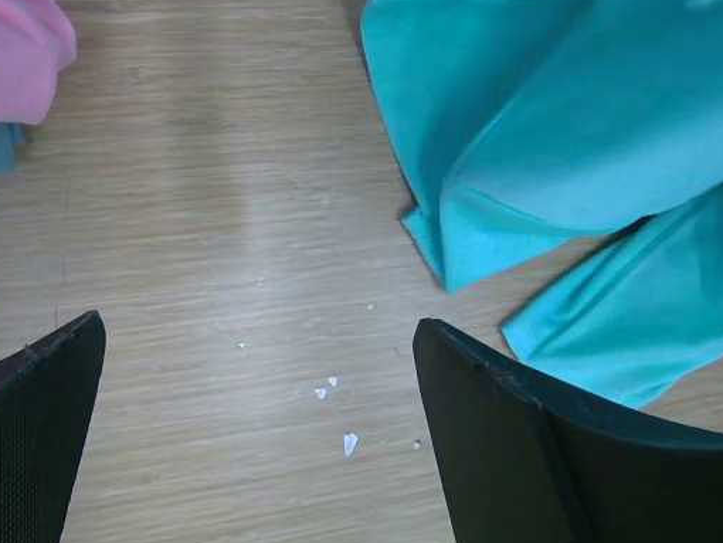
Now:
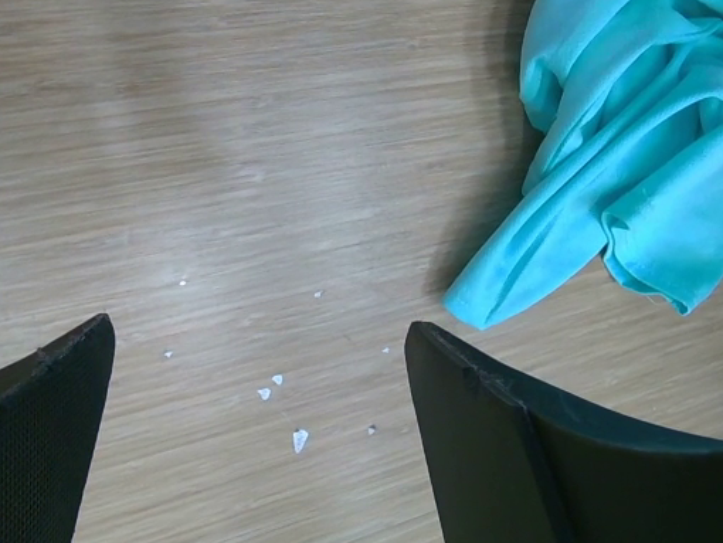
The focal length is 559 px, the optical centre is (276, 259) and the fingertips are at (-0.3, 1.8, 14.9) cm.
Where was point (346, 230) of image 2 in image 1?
[398, 252]
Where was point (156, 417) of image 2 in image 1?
[228, 401]
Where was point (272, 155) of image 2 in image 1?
[338, 184]
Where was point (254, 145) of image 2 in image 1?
[324, 175]
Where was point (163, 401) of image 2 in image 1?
[235, 387]
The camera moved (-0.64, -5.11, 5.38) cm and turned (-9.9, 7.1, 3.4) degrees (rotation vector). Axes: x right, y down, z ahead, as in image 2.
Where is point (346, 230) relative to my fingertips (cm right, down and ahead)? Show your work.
Same point in image 1: (398, 252)
Lens distortion: small
Corrected for the turn = (398, 252) rotated by (9.9, -7.1, -3.4) degrees = (325, 150)
Disparity in y = 150 − 230 = -80 px
Pixels from centre = 150 − 259 = -109 px
Depth = (focal length × move down − pixels from centre × move ahead) ÷ disparity = (559 × (-5.11) − (-109) × 5.38) ÷ (-80) = (-2856.49 − (-586.42)) ÷ (-80) = -2270.07 ÷ (-80) = 28.4 cm
Right of the camera = (x − centre x) × depth ÷ focal length = (346 − 276) × 28.4 ÷ 559 = 3.6 cm
Down from the camera = (y − centre y) × depth ÷ focal length = (230 − 259) × 28.4 ÷ 559 = -1.5 cm
Offset = (right, down, depth) − fingertips = (3.6, -1.5, 28.4) − (-0.3, 1.8, 14.9) = (3.9, -3.3, 13.5) cm
Between the fingers? no
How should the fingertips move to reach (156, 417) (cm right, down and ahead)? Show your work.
Same point in image 1: (228, 401)
Lens distortion: small
Corrected for the turn = (228, 401) rotated by (9.9, -7.1, -3.4) degrees = (165, 308)
Disparity in y = 308 − 417 = -109 px
Pixels from centre = 308 − 259 = 49 px
Depth = (focal length × move down − pixels from centre × move ahead) ÷ disparity = (559 × (-5.11) − 49 × 5.38) ÷ (-109) = (-2856.49 − 263.62) ÷ (-109) = -3120.11 ÷ (-109) = 28.6 cm
Right of the camera = (x − centre x) × depth ÷ focal length = (156 − 276) × 28.6 ÷ 559 = -6.1 cm
Down from the camera = (y − centre y) × depth ÷ focal length = (417 − 259) × 28.6 ÷ 559 = 8.1 cm
Offset = (right, down, depth) − fingertips = (-6.1, 8.1, 28.6) − (-0.3, 1.8, 14.9) = (-5.8, 6.3, 13.7) cm
Between the fingers? no
